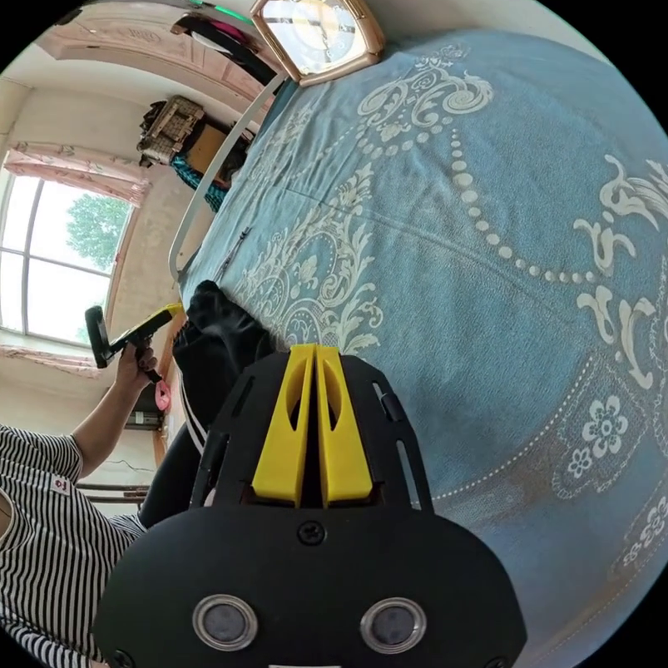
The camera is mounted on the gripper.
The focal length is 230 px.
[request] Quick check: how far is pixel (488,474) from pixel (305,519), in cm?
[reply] Looks like 17.8 cm.
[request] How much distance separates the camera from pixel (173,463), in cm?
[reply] 41.6 cm, roughly.
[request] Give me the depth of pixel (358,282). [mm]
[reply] Approximately 273 mm.
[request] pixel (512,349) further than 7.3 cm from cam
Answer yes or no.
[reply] Yes
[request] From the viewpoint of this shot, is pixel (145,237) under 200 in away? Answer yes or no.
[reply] Yes
